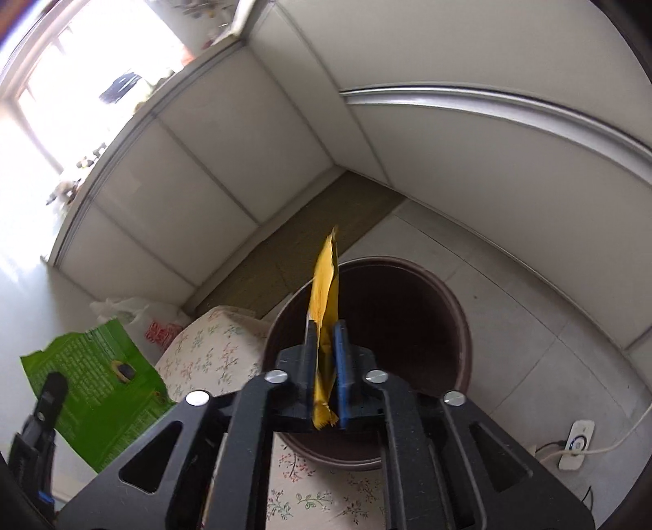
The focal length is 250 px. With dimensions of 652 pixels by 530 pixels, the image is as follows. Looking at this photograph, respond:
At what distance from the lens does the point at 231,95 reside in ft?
2.230

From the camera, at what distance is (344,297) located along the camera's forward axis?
370 millimetres

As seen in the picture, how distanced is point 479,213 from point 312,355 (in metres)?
0.453

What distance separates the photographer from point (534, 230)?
0.288 meters

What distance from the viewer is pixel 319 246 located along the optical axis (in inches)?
33.84

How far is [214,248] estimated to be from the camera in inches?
37.85

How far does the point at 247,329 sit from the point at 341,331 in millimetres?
422

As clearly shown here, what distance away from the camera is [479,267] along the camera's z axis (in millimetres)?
510

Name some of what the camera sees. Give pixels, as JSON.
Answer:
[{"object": "dark brown bin", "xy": [408, 318]}, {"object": "yellow packet", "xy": [324, 285]}]

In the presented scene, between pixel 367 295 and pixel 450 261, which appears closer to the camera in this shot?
pixel 367 295

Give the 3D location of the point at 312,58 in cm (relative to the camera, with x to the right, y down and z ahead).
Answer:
(-3.2, -47.9, 43.2)

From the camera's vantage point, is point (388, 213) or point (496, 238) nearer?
point (496, 238)

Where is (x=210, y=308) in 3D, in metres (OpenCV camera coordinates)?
(-0.503, 0.184, 1.005)

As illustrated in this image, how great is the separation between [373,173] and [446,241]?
30.3 centimetres

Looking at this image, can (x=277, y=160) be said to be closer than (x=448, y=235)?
No

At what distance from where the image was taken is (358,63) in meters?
0.343

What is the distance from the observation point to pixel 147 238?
80.0 centimetres

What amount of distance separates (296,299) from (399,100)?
14.64 inches
